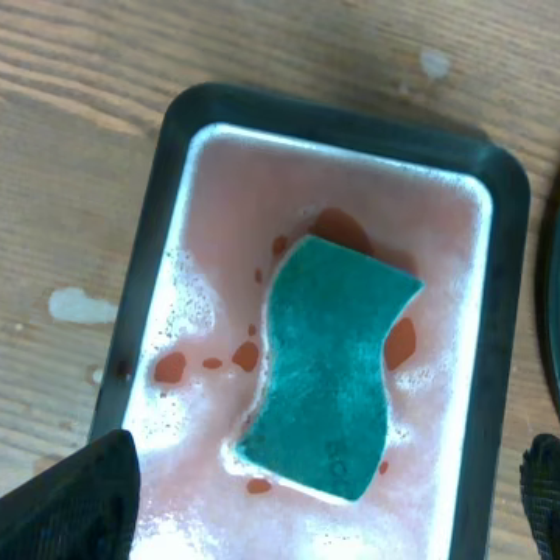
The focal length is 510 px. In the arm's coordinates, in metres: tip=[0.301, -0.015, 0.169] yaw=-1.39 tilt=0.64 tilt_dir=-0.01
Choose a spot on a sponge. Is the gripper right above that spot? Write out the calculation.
Sponge: pixel (332, 366)
Spot straight below the gripper: (286, 402)
Gap right in the picture ≈ 0.021 m
Gap up in the picture ≈ 0.017 m
Picture right, in the arm's axes = (cos(yaw), sin(yaw)) = (cos(-1.39), sin(-1.39)) = (0.180, -0.984)
Picture up, in the arm's axes = (-sin(yaw), cos(yaw)) = (0.984, 0.180)
Move = gap right × picture right + gap up × picture up = 0.021 × (0.180, -0.984) + 0.017 × (0.984, 0.180) = (0.021, -0.018) m
New position = tip + move = (0.301, -0.015) + (0.021, -0.018) = (0.322, -0.033) m
Length of the move = √(0.021² + (-0.018)²) = 0.028 m
Lined up (within 0.02 m)? 0.028 ≥ 0.02, so no
